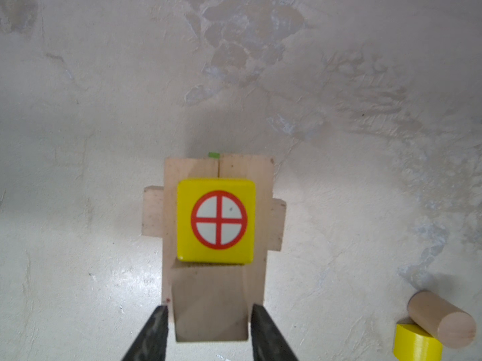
How far the fingers are from the yellow cylinder (mm)? Answer: 220 mm
lateral offset of the yellow cube at [217, 202] from the gripper fingers (mm)? Answer: right: 4 mm
How much reach is still needed along the approach axis to get level with the yellow cube at [217, 202] (mm)? Answer: 11 mm
